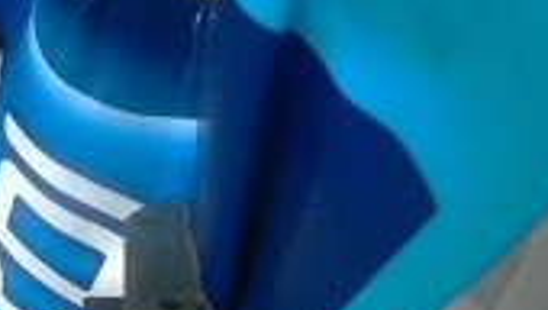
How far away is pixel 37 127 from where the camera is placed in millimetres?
115

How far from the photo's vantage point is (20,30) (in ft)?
0.384

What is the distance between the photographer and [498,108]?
1.78 inches

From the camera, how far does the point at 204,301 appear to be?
0.257ft

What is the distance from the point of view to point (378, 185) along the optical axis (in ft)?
0.177

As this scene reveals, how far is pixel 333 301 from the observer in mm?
59

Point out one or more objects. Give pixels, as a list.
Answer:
- bag (127, 85)

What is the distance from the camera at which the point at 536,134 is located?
0.043m

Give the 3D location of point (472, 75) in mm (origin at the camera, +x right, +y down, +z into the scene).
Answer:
(12, -5, 46)

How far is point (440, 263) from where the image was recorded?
50 millimetres
